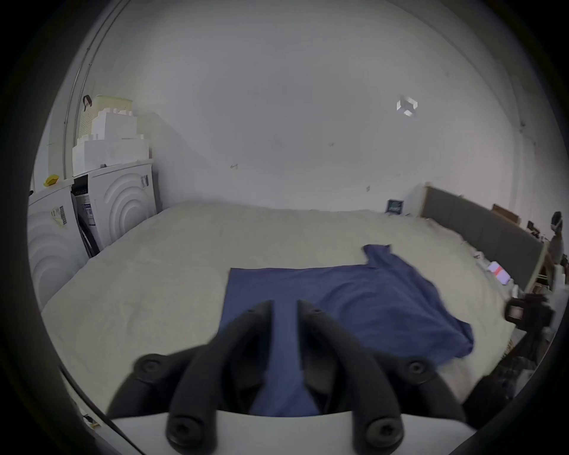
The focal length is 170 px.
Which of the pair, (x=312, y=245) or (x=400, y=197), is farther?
(x=400, y=197)

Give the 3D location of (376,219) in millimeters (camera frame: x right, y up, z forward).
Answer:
(604, 54, 1005)

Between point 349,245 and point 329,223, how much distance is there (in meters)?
0.249

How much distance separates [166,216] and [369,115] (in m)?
1.491

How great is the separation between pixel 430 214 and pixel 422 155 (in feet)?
1.724

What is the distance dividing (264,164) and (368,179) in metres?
0.775

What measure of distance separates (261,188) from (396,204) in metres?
1.131

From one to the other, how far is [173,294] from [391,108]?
167.1cm

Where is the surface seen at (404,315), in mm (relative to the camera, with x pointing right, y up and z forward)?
(295, -216, 310)

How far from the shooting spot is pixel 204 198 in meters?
1.117

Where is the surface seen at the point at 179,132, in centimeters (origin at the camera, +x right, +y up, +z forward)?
(-74.5, 67.5, 91.5)

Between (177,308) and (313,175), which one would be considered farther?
(313,175)

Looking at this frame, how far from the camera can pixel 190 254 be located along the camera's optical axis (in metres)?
0.504

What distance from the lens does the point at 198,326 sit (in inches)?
11.07

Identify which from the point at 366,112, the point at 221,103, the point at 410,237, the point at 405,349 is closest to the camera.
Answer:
the point at 405,349

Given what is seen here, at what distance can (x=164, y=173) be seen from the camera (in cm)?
101.6

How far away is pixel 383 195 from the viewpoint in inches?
47.09

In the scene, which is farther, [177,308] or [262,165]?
[262,165]

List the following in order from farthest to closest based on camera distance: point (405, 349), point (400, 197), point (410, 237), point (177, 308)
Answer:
1. point (400, 197)
2. point (410, 237)
3. point (177, 308)
4. point (405, 349)

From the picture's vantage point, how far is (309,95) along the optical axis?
0.891 m

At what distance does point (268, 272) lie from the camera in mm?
466

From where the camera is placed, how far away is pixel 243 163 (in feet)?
3.442

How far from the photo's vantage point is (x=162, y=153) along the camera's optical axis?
3.138ft
